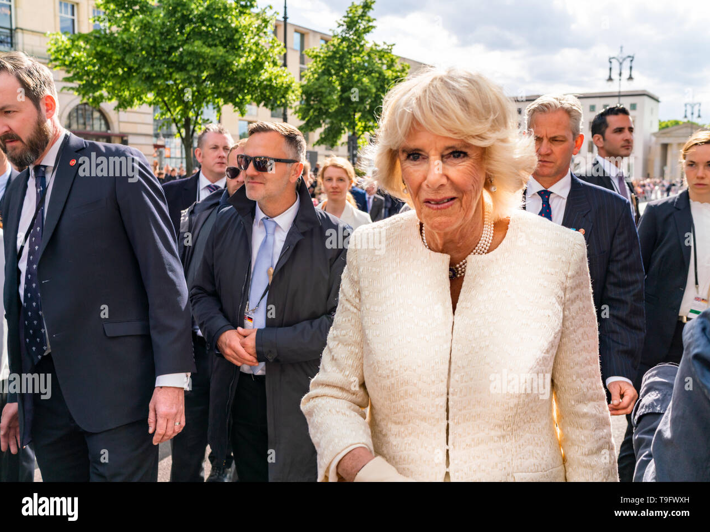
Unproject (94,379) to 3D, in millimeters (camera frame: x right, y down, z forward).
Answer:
(-1240, 544, 2886)

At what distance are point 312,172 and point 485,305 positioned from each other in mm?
26103

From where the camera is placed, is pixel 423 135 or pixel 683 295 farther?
pixel 683 295

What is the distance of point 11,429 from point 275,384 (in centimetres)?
145

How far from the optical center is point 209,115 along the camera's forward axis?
39.4 meters

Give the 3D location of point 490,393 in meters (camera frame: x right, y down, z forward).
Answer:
(0.39, 0.37, 1.76)

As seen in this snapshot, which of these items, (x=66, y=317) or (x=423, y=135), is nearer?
(x=423, y=135)

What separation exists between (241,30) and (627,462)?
18.5 m

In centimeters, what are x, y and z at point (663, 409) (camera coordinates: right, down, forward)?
(81, 38, 159)

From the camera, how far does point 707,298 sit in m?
4.26

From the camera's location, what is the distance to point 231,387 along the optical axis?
141 inches

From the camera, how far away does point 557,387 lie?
6.22 feet

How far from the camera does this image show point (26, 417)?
9.71 ft

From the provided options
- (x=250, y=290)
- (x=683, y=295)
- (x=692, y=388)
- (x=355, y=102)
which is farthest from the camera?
(x=355, y=102)

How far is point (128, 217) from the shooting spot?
9.74ft

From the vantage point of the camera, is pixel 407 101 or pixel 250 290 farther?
pixel 250 290

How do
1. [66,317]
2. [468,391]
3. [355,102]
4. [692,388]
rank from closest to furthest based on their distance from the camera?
[692,388]
[468,391]
[66,317]
[355,102]

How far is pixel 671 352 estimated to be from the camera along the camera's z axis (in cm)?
428

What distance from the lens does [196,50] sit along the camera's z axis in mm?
18098

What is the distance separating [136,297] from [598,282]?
238 cm

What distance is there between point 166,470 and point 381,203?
6.32 m

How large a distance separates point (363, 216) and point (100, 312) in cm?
448

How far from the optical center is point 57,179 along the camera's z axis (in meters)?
2.94
